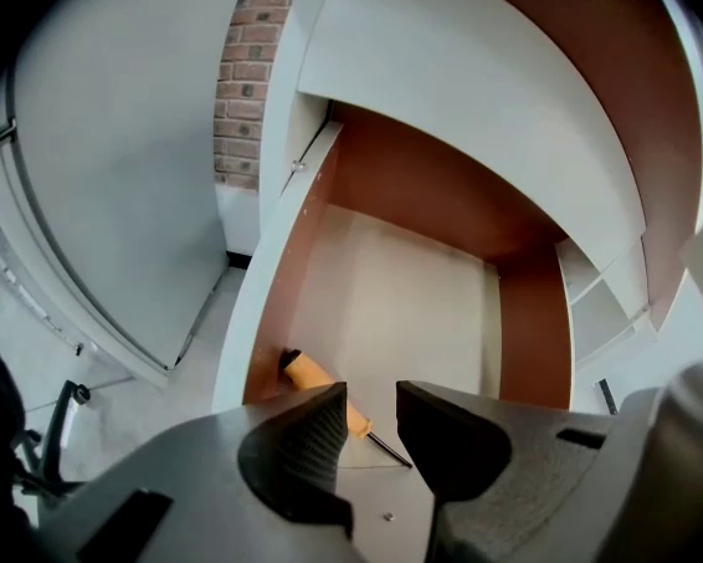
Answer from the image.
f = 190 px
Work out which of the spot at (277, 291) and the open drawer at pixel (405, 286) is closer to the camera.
The spot at (277, 291).
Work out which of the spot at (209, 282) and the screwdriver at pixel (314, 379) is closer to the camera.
The screwdriver at pixel (314, 379).
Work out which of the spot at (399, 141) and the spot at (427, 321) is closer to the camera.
The spot at (399, 141).
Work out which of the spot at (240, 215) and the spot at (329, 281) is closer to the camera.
The spot at (329, 281).
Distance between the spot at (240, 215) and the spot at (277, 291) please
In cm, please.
~73.7 centimeters.
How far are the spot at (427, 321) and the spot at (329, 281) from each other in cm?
~11.8 centimeters.
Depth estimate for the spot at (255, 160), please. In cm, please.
~54.3 centimeters.
